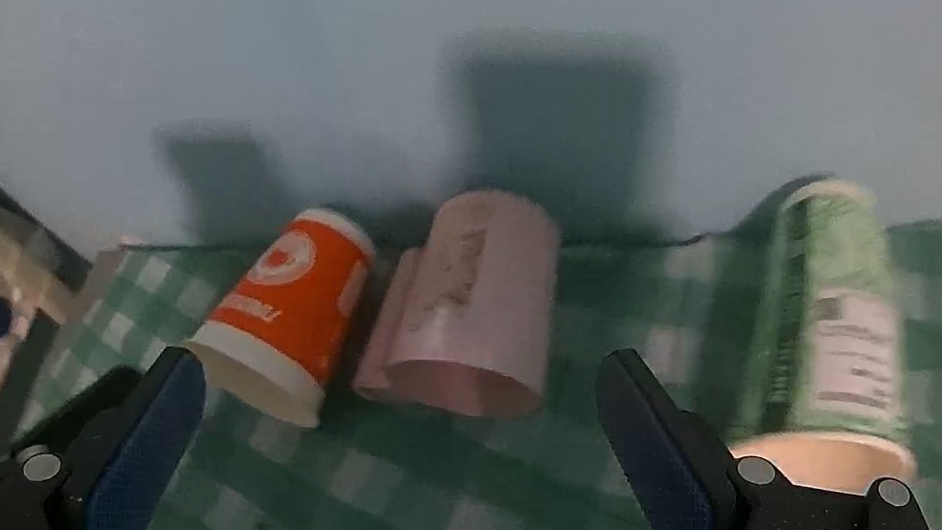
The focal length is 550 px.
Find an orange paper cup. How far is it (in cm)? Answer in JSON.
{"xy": [267, 346], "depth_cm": 26.0}
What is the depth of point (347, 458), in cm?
27.9
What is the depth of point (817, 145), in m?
0.202
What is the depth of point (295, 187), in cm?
34.7
